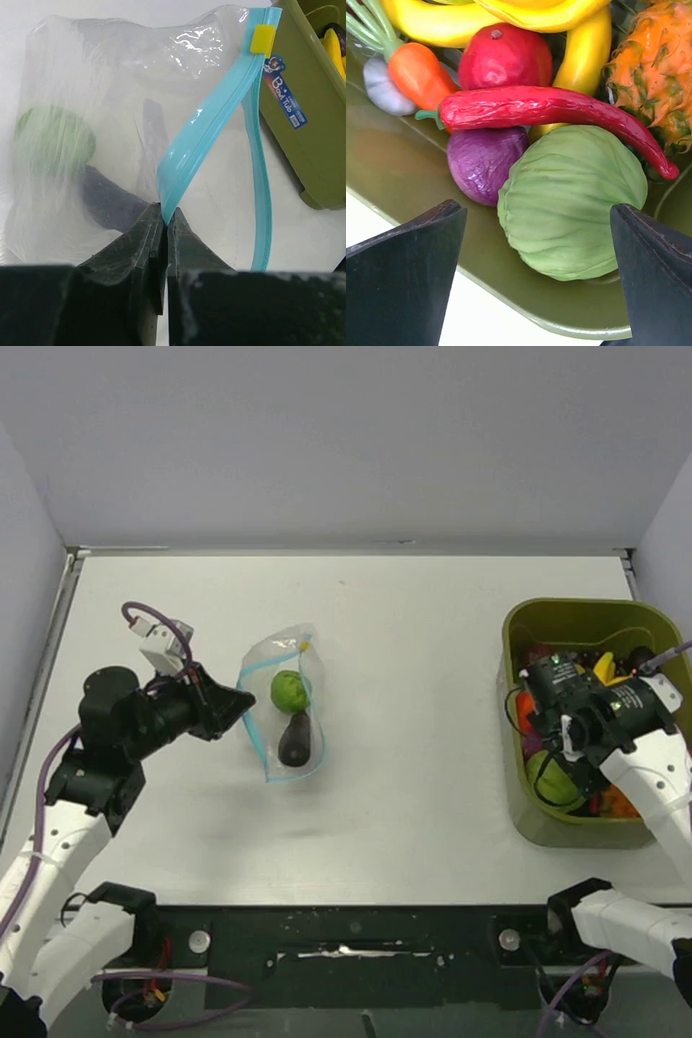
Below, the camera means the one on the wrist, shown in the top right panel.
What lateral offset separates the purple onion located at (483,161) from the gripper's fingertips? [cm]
Left 3.6 cm.
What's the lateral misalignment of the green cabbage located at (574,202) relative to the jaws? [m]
Right 0.020 m.
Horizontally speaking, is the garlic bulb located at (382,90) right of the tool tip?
Nope.
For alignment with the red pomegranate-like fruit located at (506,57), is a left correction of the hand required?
Yep.
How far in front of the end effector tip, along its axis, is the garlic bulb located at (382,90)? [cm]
13.4 cm.
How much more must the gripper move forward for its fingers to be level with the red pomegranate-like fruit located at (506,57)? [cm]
11.5 cm.
